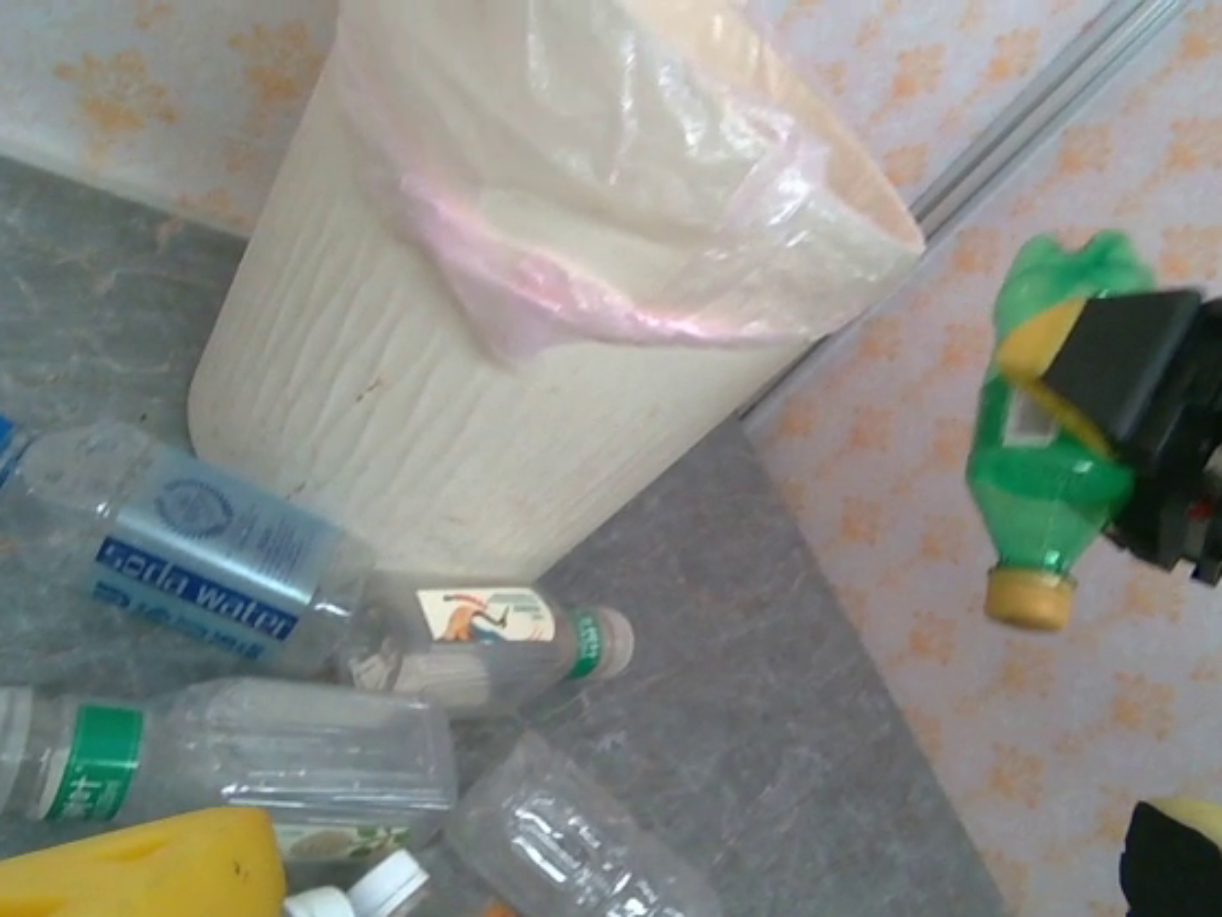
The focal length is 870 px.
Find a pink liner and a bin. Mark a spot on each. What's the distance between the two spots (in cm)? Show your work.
Pink liner: pixel (542, 264), depth ~ 30.0 cm
Bin: pixel (389, 374), depth ~ 34.5 cm
Gap across the image ~ 7.5 cm
Depth gap = 34.5 - 30.0 = 4.5 cm
Distance = sqrt(gap across the image**2 + depth gap**2) = sqrt(7.5**2 + 4.5**2) = 8.7 cm
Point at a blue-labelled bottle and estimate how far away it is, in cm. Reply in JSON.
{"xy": [205, 549], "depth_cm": 33.3}
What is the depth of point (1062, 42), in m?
0.754
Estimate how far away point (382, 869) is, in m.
0.320
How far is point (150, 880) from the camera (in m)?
0.075
